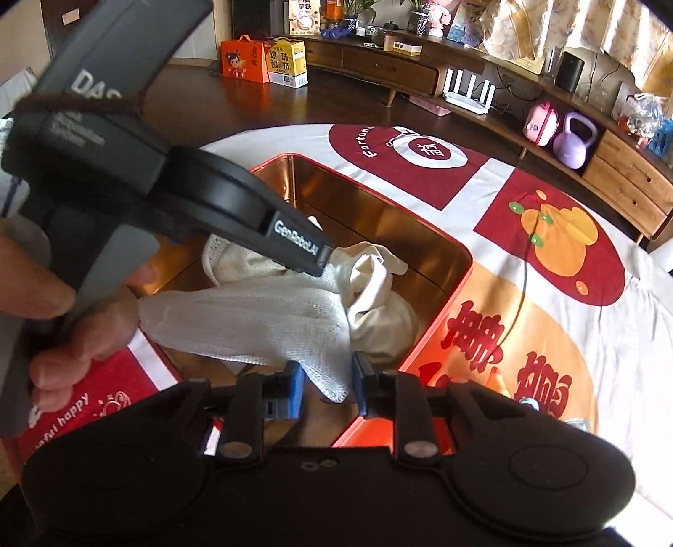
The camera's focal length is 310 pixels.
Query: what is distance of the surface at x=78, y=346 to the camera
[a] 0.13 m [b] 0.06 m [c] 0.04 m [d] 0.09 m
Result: d
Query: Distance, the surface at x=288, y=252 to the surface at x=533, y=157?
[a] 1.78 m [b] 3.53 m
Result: a
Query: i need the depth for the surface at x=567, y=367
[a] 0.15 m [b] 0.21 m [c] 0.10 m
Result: b
